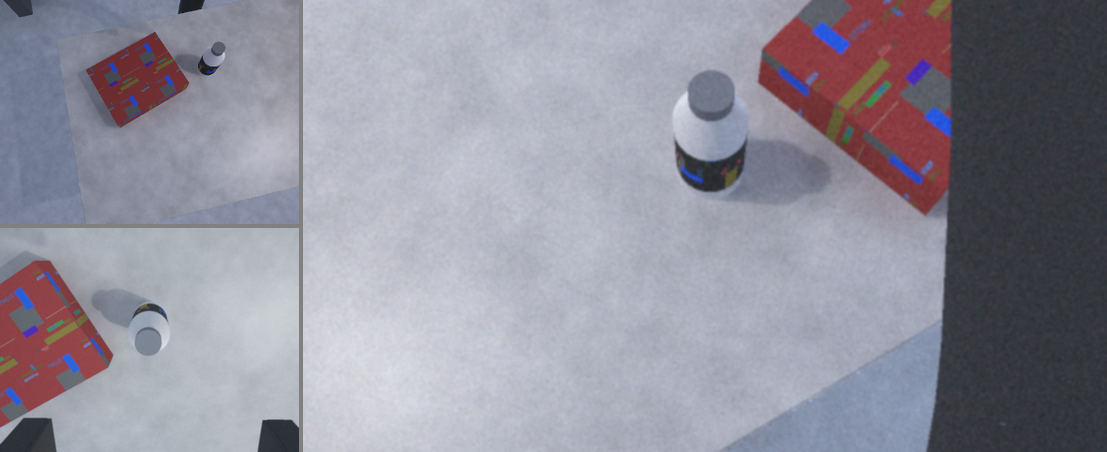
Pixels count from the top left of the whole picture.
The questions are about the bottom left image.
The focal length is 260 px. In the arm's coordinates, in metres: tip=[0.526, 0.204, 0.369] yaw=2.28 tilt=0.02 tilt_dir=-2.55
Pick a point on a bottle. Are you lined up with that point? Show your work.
Bottle: pixel (149, 328)
Going straight down, the gripper lands at: (155, 301)
Offset right in the image ≈ -0.006 m
Offset up in the image ≈ -0.012 m
Image right, in the arm's axes = (cos(yaw), sin(yaw)) = (cos(2.28), sin(2.28)) = (-0.651, 0.759)
Image up, in the arm's axes = (-sin(yaw), cos(yaw)) = (-0.759, -0.651)
Move = offset right * image right + offset up * image up = -0.006 * (-0.651, 0.759) + (-0.012) * (-0.759, -0.651) = (0.013, 0.003) m
Goal = tip + move = (0.526, 0.204) + (0.013, 0.003) = (0.539, 0.207) m
Length of the move = sqrt(0.013^2 + 0.003^2) = 0.013 m
Lined up (within 0.02 m)? 0.013 < 0.02, so yes
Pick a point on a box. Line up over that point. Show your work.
Box: pixel (43, 341)
Going straight down, the gripper lands at: (155, 301)
Offset right in the image ≈ -0.155 m
Offset up in the image ≈ -0.047 m
Image right, in the arm's axes = (cos(yaw), sin(yaw)) = (cos(2.28), sin(2.28)) = (-0.651, 0.759)
Image up, in the arm's axes = (-sin(yaw), cos(yaw)) = (-0.759, -0.651)
Move = offset right * image right + offset up * image up = -0.155 * (-0.651, 0.759) + (-0.047) * (-0.759, -0.651) = (0.137, -0.087) m
Goal = tip + move = (0.526, 0.204) + (0.137, -0.087) = (0.663, 0.117) m
Length of the move = sqrt(0.137^2 + (-0.087)^2) = 0.162 m
Lined up to begin with (within 0.02 m)? 0.162 >= 0.02, so no
